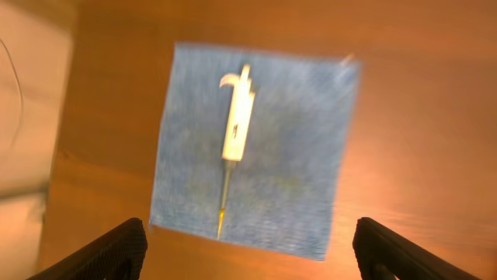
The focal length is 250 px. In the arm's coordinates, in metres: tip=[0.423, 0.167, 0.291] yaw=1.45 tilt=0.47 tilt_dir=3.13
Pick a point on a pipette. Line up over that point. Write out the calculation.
Pipette: pixel (238, 124)
Spot straight below the gripper: (265, 165)
Error right in the picture ≈ -0.041 m
Error up in the picture ≈ 0.062 m
Picture right, in the arm's axes = (cos(yaw), sin(yaw)) = (cos(1.45), sin(1.45)) = (0.121, 0.993)
Picture up, in the arm's axes = (-sin(yaw), cos(yaw)) = (-0.993, 0.121)
Move = error right × picture right + error up × picture up = -0.041 × (0.121, 0.993) + 0.062 × (-0.993, 0.121) = (-0.067, -0.033) m
New position = tip + move = (0.423, 0.167) + (-0.067, -0.033) = (0.356, 0.134) m
Distance to move = √((-0.067)² + (-0.033)²) = 0.075 m
Lined up before the move (within 0.02 m)? 0.075 ≥ 0.02, so no
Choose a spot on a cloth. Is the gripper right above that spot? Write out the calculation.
Cloth: pixel (302, 155)
Spot straight below the gripper: (265, 165)
Error right in the picture ≈ 0.055 m
Error up in the picture ≈ 0.016 m
Picture right, in the arm's axes = (cos(yaw), sin(yaw)) = (cos(1.45), sin(1.45)) = (0.121, 0.993)
Picture up, in the arm's axes = (-sin(yaw), cos(yaw)) = (-0.993, 0.121)
Move = error right × picture right + error up × picture up = 0.055 × (0.121, 0.993) + 0.016 × (-0.993, 0.121) = (-0.009, 0.057) m
New position = tip + move = (0.423, 0.167) + (-0.009, 0.057) = (0.414, 0.224) m
Distance to move = √((-0.009)² + 0.057²) = 0.058 m
Lined up (within 0.02 m)? 0.058 ≥ 0.02, so no
